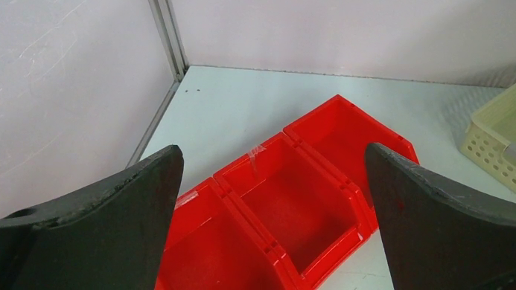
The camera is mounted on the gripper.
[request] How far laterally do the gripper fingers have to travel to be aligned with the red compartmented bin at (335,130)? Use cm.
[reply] 10.6cm right.
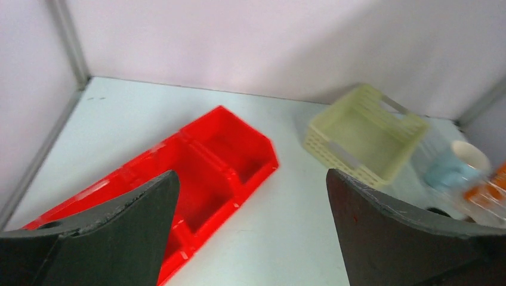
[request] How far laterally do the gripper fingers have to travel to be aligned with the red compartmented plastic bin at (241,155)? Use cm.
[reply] 2.8cm left.
